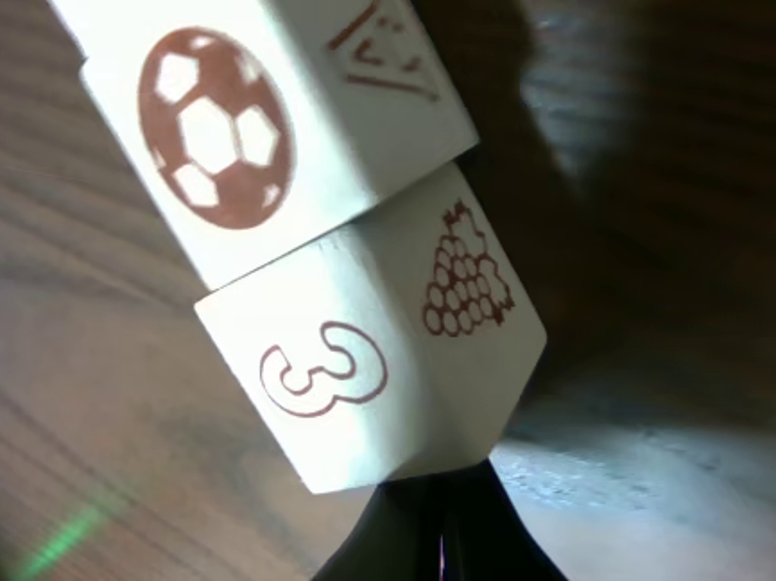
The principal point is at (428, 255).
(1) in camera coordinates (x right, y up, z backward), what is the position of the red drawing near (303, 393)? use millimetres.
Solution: (-15, -16, -68)
